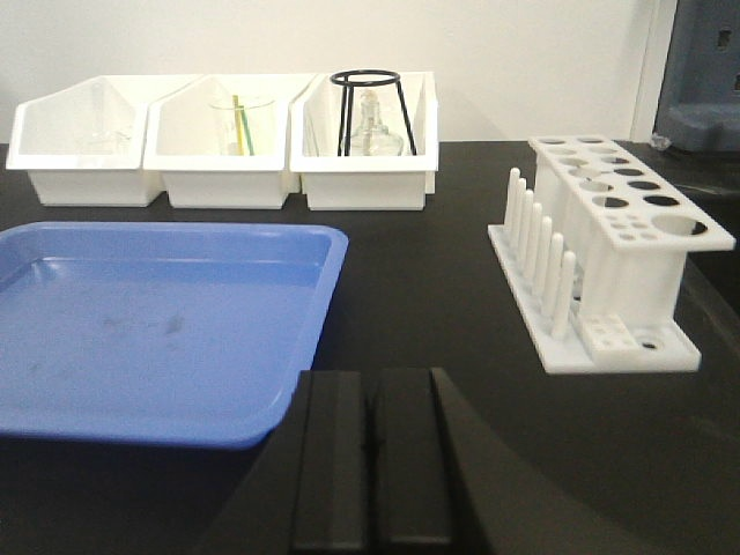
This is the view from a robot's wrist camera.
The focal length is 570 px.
For this image, determine the depth of pixel (x=383, y=335). In cm, please. Format: JSON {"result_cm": 42.5}
For this image, determine the depth of pixel (x=44, y=288). In cm, please. Format: JSON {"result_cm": 50.8}
For this image, determine the depth of pixel (x=633, y=300). In cm, please. Format: JSON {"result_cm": 39.7}
